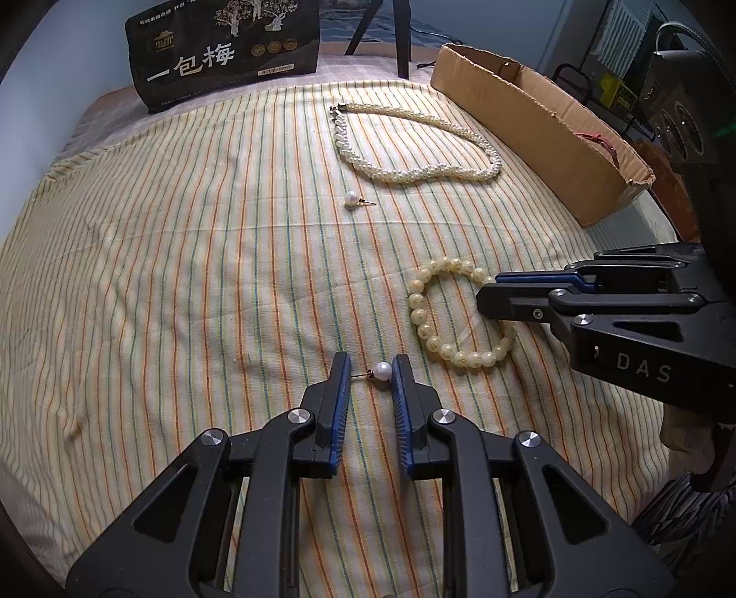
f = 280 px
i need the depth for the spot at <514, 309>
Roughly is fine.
12 cm
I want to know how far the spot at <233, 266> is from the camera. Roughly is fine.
14 cm
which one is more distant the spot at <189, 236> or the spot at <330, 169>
The spot at <330, 169>
